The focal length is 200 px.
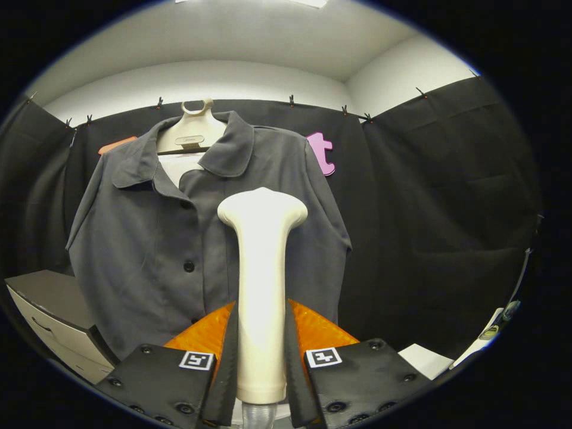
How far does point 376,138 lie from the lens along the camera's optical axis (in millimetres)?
1122

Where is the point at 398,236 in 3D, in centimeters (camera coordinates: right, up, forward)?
(63.5, -13.2, 95.2)

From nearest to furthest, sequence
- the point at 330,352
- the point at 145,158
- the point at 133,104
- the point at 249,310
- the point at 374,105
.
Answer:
1. the point at 330,352
2. the point at 249,310
3. the point at 145,158
4. the point at 133,104
5. the point at 374,105

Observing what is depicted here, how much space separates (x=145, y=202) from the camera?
0.222 meters

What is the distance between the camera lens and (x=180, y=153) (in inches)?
10.51

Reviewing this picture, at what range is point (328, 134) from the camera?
1.081 meters

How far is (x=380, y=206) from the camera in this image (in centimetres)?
107.7

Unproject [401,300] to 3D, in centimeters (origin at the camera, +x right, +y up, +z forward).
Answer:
(66.5, -52.5, 84.7)

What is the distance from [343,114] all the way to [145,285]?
4.873 ft

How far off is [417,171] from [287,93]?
3.443 feet

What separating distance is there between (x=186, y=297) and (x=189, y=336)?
16.3 cm

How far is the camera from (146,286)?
20.0cm

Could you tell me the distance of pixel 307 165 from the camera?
30.3 centimetres

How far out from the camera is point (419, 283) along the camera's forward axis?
787 mm

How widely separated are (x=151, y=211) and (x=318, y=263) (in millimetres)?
246

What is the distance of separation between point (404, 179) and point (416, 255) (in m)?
0.480

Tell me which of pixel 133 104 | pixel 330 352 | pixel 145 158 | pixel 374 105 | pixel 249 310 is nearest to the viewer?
pixel 330 352

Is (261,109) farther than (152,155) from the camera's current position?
Yes

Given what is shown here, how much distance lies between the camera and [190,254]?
0.227m

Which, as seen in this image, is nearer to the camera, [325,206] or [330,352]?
[330,352]

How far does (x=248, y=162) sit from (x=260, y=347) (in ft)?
0.855

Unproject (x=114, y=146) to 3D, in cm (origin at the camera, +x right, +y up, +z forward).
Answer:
(-91.8, 45.8, 69.5)

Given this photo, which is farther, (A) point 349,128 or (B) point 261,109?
(A) point 349,128
